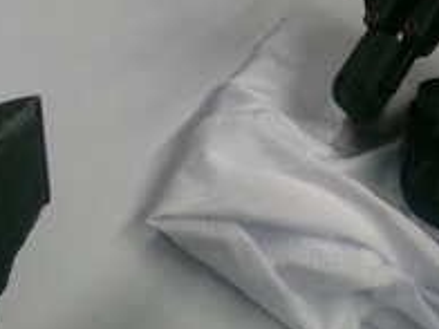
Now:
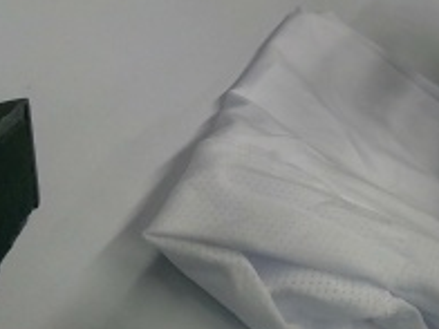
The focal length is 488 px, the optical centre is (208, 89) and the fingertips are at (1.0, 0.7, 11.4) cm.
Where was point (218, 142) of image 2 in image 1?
[216, 128]
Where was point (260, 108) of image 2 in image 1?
[255, 98]
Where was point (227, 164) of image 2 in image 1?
[225, 148]
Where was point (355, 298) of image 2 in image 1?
[353, 269]
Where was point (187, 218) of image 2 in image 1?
[188, 198]
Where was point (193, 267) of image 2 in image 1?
[197, 246]
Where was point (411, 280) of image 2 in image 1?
[404, 250]
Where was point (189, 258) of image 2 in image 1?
[192, 238]
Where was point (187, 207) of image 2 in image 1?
[188, 188]
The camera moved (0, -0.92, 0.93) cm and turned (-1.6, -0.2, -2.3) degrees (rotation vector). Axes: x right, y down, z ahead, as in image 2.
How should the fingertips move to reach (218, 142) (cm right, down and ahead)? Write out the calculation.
Same point in image 1: (216, 128)
Lens distortion: small
Without the rotation = (216, 128) rotated by (1.6, 0.2, 2.3) degrees = (216, 115)
Disparity in y = 115 - 142 = -27 px
Pixels from centre = 115 - 89 = 26 px
Depth = (focal length * move down - pixels from centre * move ahead) / disparity = (488 * (-0.92) - 26 * 0.93) / (-27) = (-448.96 - 24.18) / (-27) = -473.14 / (-27) = 17.5 cm
Right of the camera = (x - centre x) * depth / focal length = (218 - 208) * 17.5 / 488 = 0.4 cm
Down from the camera = (y - centre y) * depth / focal length = (142 - 89) * 17.5 / 488 = 1.9 cm
Offset = (right, down, depth) - fingertips = (0.4, 1.9, 17.5) - (1.0, 0.7, 11.4) = (-0.6, 1.2, 6.1) cm
Between the fingers? no
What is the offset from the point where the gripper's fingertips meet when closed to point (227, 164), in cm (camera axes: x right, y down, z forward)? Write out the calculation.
Same point in image 1: (225, 148)
Lens distortion: small
Without the rotation = (225, 148) rotated by (1.6, 0.2, 2.3) degrees = (225, 135)
Disparity in y = 135 - 164 = -29 px
Pixels from centre = 135 - 89 = 46 px
Depth = (focal length * move down - pixels from centre * move ahead) / disparity = (488 * (-0.92) - 46 * 0.93) / (-29) = (-448.96 - 42.78) / (-29) = -491.74 / (-29) = 17.0 cm
Right of the camera = (x - centre x) * depth / focal length = (227 - 208) * 17.0 / 488 = 0.7 cm
Down from the camera = (y - centre y) * depth / focal length = (164 - 89) * 17.0 / 488 = 2.6 cm
Offset = (right, down, depth) - fingertips = (0.7, 2.6, 17.0) - (1.0, 0.7, 11.4) = (-0.3, 1.9, 5.6) cm
Between the fingers? no
